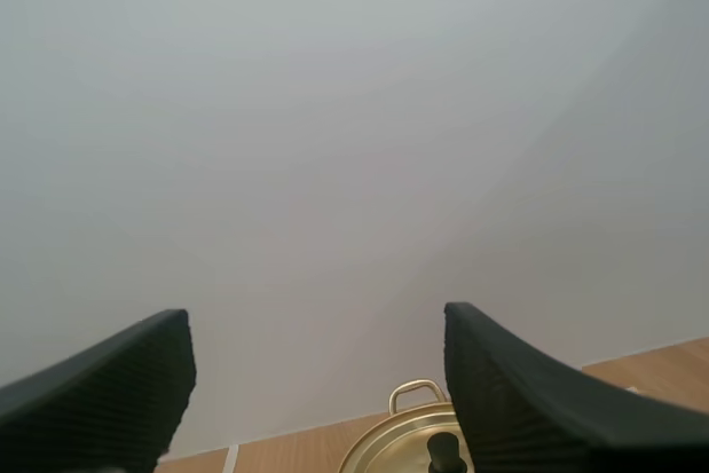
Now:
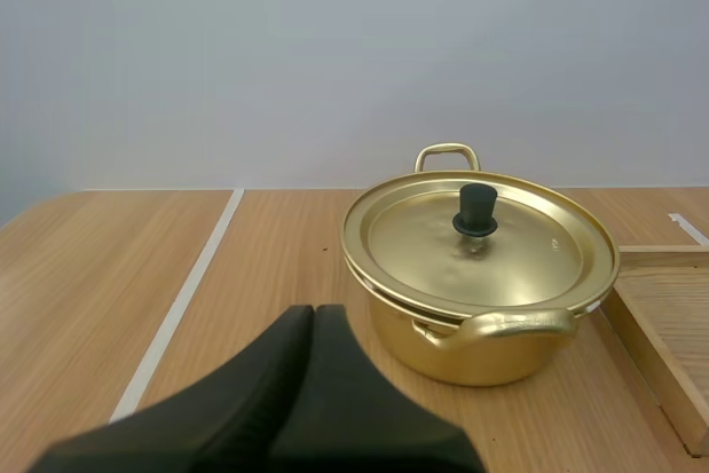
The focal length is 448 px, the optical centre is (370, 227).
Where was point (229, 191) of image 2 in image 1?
[224, 450]
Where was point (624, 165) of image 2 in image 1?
[573, 348]
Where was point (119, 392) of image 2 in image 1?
out of view
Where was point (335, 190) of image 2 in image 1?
[323, 429]
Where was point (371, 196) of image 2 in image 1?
[355, 453]
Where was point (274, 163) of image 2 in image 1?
[263, 415]
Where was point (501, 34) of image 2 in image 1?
[435, 272]
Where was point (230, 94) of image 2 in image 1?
[217, 364]
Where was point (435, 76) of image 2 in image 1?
[391, 313]
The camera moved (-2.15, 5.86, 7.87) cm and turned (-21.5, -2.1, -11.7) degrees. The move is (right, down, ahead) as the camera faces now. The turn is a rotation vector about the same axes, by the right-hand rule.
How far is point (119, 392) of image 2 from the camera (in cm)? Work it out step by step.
Match in image 1: out of view, so can't triangulate
Depth by eye ~ 27.0 cm
